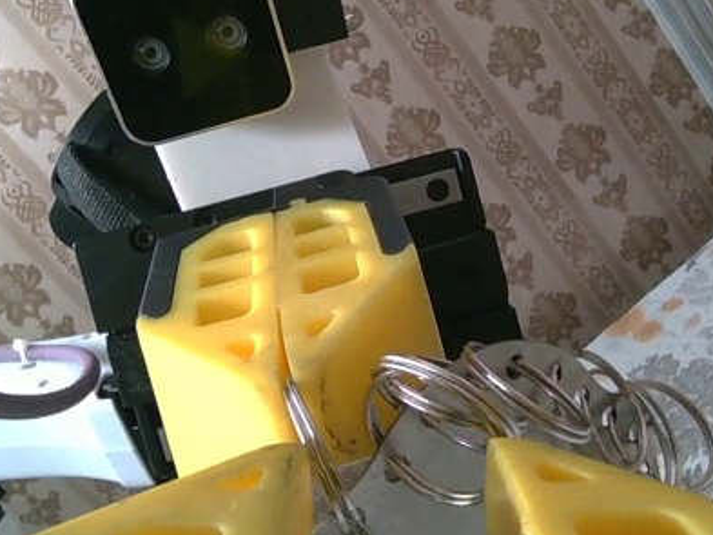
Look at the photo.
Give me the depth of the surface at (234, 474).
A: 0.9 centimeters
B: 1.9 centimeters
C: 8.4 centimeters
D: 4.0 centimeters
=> C
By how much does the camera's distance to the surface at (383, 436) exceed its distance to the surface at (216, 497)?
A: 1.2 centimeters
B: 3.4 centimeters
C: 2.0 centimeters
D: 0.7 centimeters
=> B
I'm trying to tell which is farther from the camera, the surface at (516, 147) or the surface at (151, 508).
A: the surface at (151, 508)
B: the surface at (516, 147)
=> B
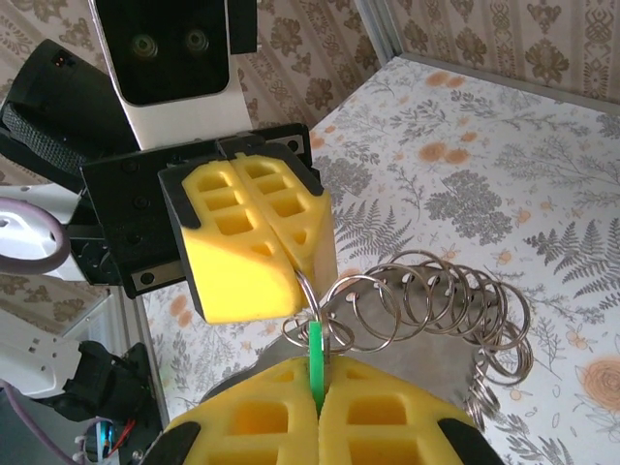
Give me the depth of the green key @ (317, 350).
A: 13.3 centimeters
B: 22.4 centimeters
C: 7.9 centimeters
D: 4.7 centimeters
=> C
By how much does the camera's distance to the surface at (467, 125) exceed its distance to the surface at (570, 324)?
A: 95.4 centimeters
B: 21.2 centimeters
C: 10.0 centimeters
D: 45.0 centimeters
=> B
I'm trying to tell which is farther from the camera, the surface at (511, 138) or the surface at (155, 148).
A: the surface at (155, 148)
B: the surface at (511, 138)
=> B
